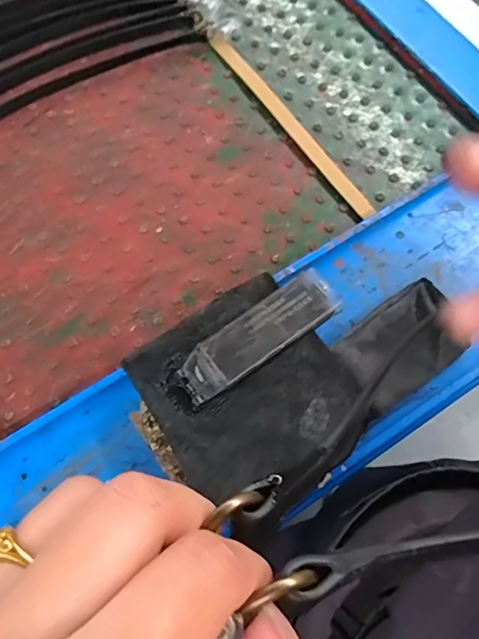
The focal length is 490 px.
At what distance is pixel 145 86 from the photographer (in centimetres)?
66.8

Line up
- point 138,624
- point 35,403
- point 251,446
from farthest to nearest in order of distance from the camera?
point 35,403
point 251,446
point 138,624

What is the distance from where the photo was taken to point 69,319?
543 millimetres

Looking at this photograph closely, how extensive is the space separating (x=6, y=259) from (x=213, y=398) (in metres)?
0.329

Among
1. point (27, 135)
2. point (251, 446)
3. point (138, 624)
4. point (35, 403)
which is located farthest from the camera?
point (27, 135)

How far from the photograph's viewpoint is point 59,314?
1.793 ft

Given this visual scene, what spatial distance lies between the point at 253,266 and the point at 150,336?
0.137m

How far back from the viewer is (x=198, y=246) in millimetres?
570

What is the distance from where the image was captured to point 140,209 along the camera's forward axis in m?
0.591

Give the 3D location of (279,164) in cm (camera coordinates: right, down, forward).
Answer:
(4.9, -18.8, 61.7)

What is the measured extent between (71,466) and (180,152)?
0.390 meters

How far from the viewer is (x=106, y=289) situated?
0.557m

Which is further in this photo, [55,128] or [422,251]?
[55,128]

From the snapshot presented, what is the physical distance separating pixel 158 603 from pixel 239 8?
800 millimetres

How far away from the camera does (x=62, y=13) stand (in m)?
0.731

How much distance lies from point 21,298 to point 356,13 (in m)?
0.586

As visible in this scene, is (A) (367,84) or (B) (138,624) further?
(A) (367,84)

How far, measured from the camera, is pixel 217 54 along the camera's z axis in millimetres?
682

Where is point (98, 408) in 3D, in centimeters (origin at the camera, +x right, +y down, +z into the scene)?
(-13.8, 8.8, 48.2)

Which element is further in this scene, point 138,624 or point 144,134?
point 144,134

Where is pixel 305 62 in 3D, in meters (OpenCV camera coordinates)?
(0.089, -0.342, 0.682)

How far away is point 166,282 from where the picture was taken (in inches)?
21.78

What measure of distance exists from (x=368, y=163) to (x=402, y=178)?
0.045 m
